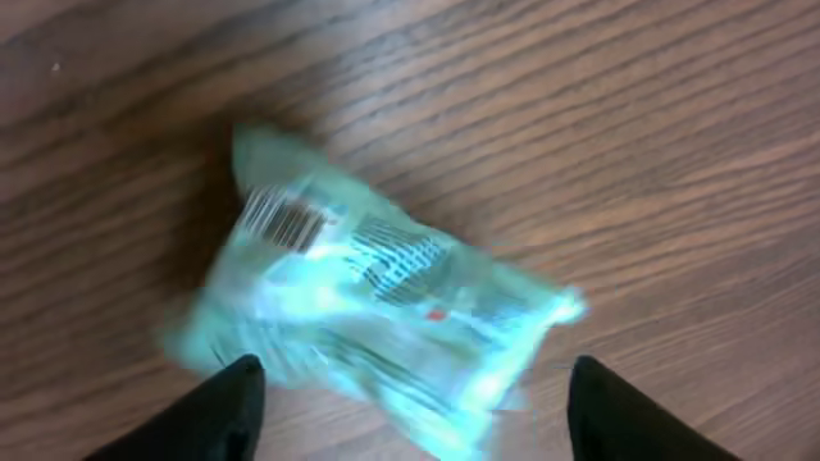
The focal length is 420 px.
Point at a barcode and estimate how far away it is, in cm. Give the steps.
Pixel: (279, 218)
Opposite edges: (247, 202), (316, 236)
Size in the image = sqrt((316 - 247)**2 + (236 - 202)**2) = 77 px
Actual size ~ 2.3 cm
Distance = focal length * actual size / size in the image = 420 * 2.3 / 77 = 12.5 cm
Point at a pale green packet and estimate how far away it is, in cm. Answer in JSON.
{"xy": [379, 314], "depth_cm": 13.2}
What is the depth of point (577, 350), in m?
0.210
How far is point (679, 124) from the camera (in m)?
0.179
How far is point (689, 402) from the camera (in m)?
0.250
